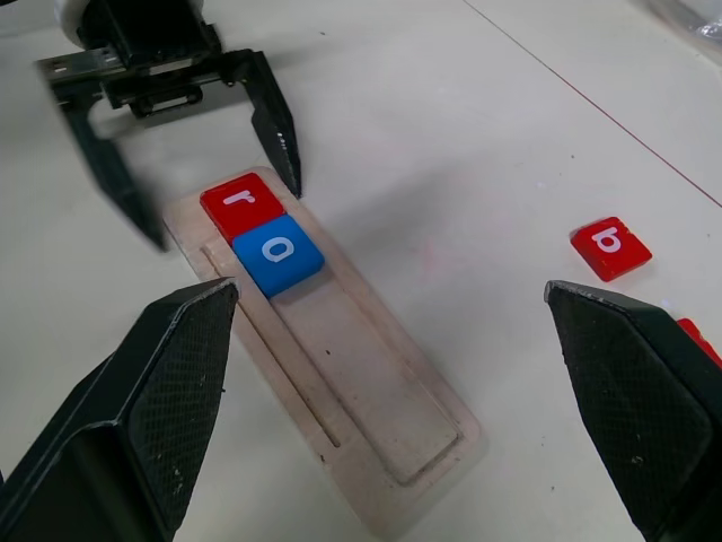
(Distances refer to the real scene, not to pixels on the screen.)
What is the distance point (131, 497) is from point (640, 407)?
0.254 ft

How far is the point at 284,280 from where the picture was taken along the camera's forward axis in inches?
8.02

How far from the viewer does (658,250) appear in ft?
0.84

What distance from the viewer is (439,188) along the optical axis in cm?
25.2

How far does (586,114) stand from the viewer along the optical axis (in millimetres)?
311

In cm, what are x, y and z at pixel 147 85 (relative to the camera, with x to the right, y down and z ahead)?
(-10.2, -9.1, 21.7)

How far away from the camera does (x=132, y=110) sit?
0.23m

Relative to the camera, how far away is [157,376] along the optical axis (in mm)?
64

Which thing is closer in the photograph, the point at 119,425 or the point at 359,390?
the point at 119,425

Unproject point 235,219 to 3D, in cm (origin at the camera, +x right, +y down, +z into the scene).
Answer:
(-5.7, -2.4, 21.2)

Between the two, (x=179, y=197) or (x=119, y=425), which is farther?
(x=179, y=197)

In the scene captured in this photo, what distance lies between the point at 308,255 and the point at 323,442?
8.3 cm

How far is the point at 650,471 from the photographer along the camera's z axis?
6.7 centimetres

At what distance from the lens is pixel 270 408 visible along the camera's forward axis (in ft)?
0.61

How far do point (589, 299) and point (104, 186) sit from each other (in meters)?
0.20

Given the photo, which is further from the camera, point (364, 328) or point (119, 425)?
point (364, 328)

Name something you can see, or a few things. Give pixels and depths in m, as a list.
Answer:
- wooden tray (372, 407): 0.191 m
